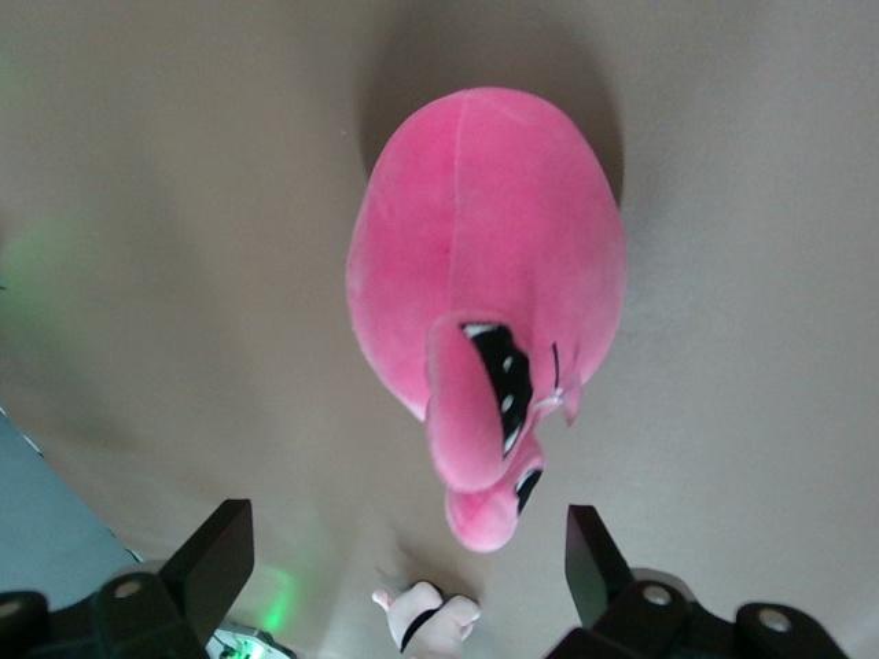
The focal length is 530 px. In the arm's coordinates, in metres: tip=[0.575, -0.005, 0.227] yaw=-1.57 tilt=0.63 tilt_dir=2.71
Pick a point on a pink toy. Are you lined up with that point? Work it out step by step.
Pink toy: pixel (486, 260)
Going straight down, the gripper lands at: (437, 464)
Gap right in the picture ≈ 0.002 m
Gap up in the picture ≈ 0.047 m
Picture right, in the arm's axes = (cos(yaw), sin(yaw)) = (cos(-1.57), sin(-1.57)) = (0.001, -1.000)
Picture up, in the arm's axes = (-sin(yaw), cos(yaw)) = (1.000, 0.001)
Move = gap right × picture right + gap up × picture up = 0.002 × (0.001, -1.000) + 0.047 × (1.000, 0.001) = (0.047, -0.002) m
Target = tip + move = (0.575, -0.005) + (0.047, -0.002) = (0.622, -0.007) m
Length of the move = √(0.047² + (-0.002)²) = 0.047 m
Lined up (within 0.02 m)? 0.047 ≥ 0.02, so no
